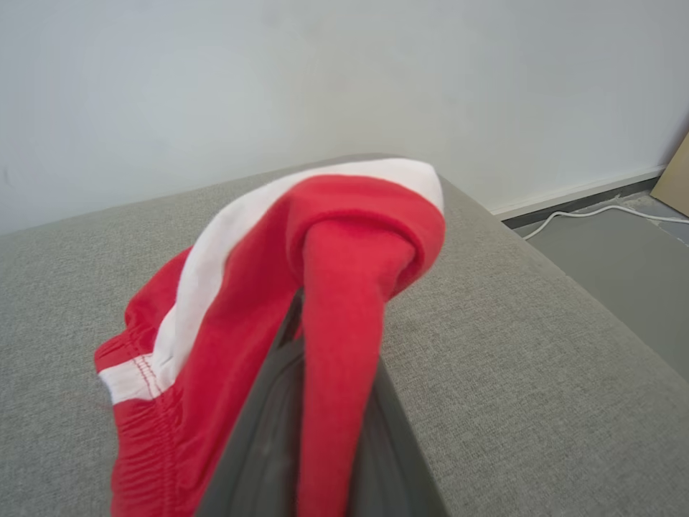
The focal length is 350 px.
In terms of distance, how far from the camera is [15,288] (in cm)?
19.9

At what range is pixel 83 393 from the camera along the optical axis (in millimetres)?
153

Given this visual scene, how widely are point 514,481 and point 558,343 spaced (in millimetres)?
96

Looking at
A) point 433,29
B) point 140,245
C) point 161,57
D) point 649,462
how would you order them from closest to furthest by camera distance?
point 649,462
point 140,245
point 161,57
point 433,29

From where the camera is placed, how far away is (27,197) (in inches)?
15.77

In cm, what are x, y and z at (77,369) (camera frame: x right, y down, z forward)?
(-12.9, 5.3, 16.1)

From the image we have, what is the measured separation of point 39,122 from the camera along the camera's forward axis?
0.371 meters

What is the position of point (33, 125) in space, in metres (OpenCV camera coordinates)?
(-0.334, -0.143, 0.370)

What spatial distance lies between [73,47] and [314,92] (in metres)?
0.259

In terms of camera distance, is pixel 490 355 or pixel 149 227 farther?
pixel 149 227

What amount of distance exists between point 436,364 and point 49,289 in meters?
0.226

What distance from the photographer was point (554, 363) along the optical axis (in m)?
0.191

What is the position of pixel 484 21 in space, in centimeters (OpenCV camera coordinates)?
(18.9, -32.2, 50.1)

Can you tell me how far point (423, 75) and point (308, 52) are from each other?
0.168 m

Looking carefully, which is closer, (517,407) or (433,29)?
(517,407)

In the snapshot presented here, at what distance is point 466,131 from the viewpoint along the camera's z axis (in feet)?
1.957

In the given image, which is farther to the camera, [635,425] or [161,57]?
[161,57]

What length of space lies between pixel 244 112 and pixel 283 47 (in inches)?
3.40

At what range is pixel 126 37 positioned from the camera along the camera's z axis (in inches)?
14.32

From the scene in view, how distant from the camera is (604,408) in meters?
0.172

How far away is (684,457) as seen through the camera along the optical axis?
0.155 meters

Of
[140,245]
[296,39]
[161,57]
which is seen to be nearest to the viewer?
[140,245]

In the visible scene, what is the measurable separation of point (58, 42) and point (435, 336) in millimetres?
445
